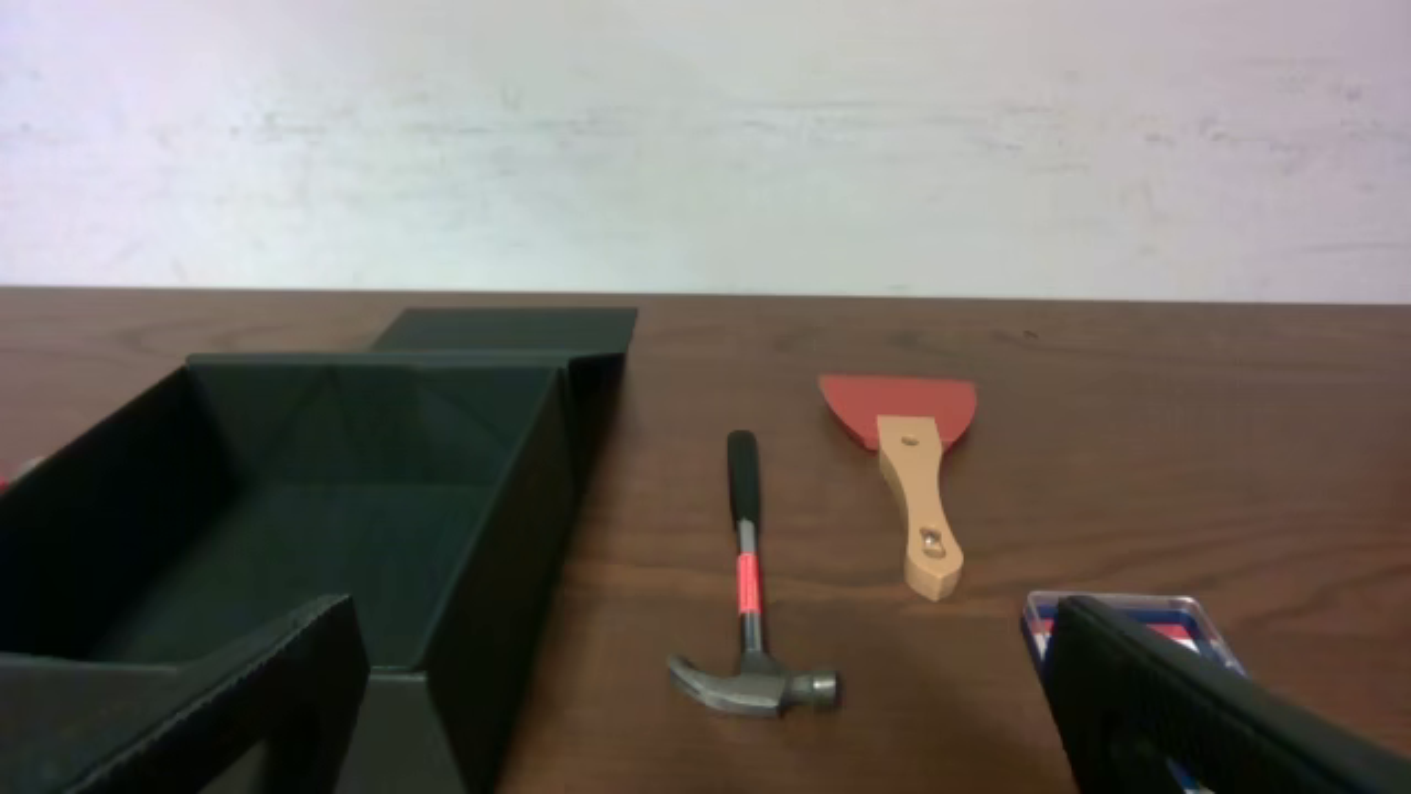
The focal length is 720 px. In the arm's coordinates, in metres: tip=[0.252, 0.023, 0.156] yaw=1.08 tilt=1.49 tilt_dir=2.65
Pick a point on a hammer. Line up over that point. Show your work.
Hammer: at (750, 596)
Spot straight below the gripper: below the picture
Error right in the picture ≈ 0.014 m
Error up in the picture ≈ 0.164 m
Picture right, in the arm's axes = (cos(yaw), sin(yaw)) = (cos(1.08), sin(1.08)) = (0.471, 0.882)
Picture up, in the arm's axes = (-sin(yaw), cos(yaw)) = (-0.882, 0.471)
Move = error right · picture right + error up · picture up = 0.014 · (0.471, 0.882) + 0.164 · (-0.882, 0.471) = (-0.138, 0.090) m
Goal = tip + move = (0.252, 0.023) + (-0.138, 0.090) = (0.114, 0.113) m
Length of the move = √((-0.138)² + 0.090²) = 0.165 m
Already lined up (within 0.02 m)? 0.165 ≥ 0.02, so no
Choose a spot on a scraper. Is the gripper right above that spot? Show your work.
Scraper: at (909, 473)
Spot straight below the gripper: below the picture
Error right in the picture ≈ 0.100 m
Error up in the picture ≈ 0.238 m
Picture right, in the arm's axes = (cos(yaw), sin(yaw)) = (cos(1.08), sin(1.08)) = (0.471, 0.882)
Picture up, in the arm's axes = (-sin(yaw), cos(yaw)) = (-0.882, 0.471)
Move = error right · picture right + error up · picture up = 0.100 · (0.471, 0.882) + 0.238 · (-0.882, 0.471) = (-0.163, 0.200) m
Goal = tip + move = (0.252, 0.023) + (-0.163, 0.200) = (0.089, 0.223) m
Length of the move = √((-0.163)² + 0.200²) = 0.258 m
Lined up (within 0.02 m)? 0.258 ≥ 0.02, so no
